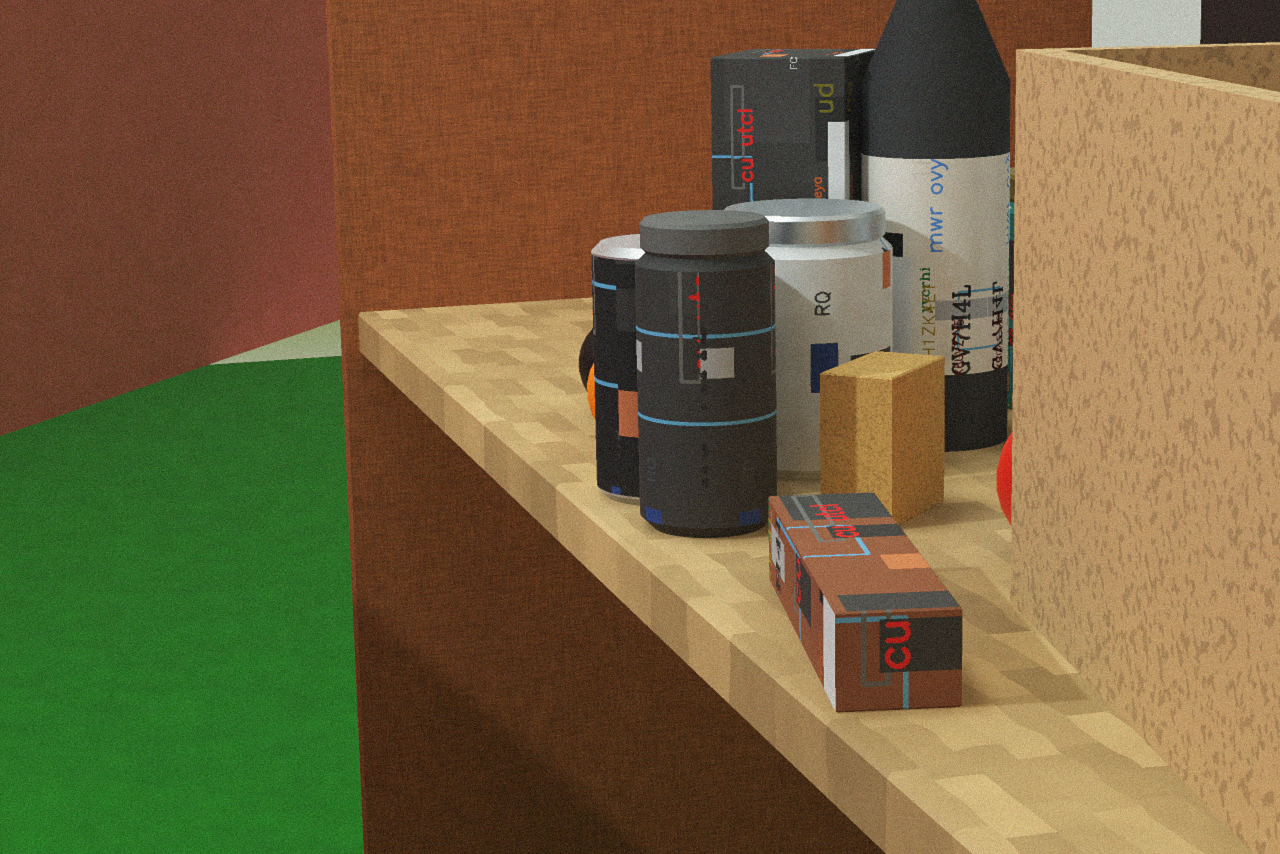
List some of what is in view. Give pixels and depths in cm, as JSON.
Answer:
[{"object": "box", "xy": [885, 430], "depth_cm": 112.2}]

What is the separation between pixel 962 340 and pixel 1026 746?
46.7cm

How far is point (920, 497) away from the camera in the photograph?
1.156m

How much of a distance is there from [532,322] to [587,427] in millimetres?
362

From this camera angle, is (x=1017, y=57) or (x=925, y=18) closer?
(x=1017, y=57)

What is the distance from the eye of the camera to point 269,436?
15.854 ft

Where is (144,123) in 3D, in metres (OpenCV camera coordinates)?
(-1.049, -0.642, 5.319)

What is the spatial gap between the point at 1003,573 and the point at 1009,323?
345mm

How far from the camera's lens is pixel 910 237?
49.98 inches

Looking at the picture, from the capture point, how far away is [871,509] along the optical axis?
1015 millimetres

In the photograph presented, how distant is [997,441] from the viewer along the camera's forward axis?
1.302 metres

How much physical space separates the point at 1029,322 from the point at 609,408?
27.5 cm

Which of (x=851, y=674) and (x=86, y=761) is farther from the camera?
(x=86, y=761)

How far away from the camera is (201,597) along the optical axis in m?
3.698

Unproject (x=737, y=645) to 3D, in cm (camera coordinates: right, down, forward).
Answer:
(3.7, 8.4, 96.4)

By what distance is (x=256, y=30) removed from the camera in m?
5.744

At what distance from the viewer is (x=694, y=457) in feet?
3.640

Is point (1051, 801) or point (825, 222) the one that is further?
point (825, 222)
